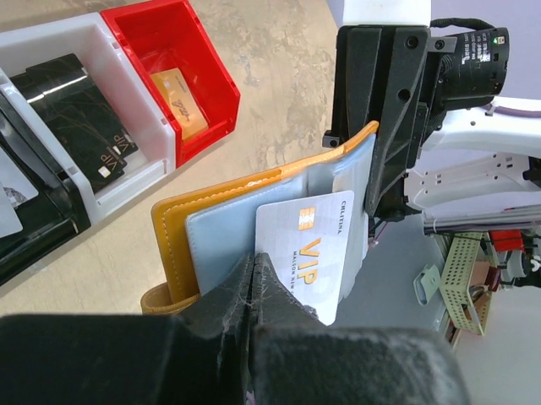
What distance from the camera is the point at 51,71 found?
1.159 ft

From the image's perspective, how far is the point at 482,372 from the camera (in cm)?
261.3

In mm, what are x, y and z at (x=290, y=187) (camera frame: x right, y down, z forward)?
(7, -8, 143)

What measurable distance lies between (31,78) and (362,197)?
363mm

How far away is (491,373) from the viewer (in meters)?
2.566

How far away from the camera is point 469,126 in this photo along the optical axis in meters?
0.357

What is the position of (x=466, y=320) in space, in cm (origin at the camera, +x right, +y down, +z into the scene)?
(57.4, 34.4, 97.5)

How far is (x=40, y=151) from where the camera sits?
0.940ft

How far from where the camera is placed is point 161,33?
445 millimetres

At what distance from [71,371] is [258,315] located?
5.2 centimetres

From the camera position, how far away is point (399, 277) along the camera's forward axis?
0.829 m

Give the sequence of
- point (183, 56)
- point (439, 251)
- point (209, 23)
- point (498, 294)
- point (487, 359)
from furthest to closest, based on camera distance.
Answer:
point (498, 294), point (487, 359), point (439, 251), point (209, 23), point (183, 56)

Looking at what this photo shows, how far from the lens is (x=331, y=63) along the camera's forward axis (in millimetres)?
750

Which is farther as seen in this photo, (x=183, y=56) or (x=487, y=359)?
(x=487, y=359)

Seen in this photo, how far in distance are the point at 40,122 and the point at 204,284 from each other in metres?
0.260

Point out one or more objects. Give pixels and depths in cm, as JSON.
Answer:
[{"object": "black bin", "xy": [38, 228], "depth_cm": 33.3}, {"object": "orange card", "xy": [179, 97], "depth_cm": 46.6}, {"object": "black card", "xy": [73, 111], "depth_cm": 36.1}, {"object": "card holder", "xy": [173, 240], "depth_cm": 12.2}, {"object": "white credit card", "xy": [309, 249], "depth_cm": 15.6}, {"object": "white bin", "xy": [126, 165], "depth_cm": 39.1}]

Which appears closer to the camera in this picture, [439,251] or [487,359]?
[439,251]

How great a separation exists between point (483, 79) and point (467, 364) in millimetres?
3182
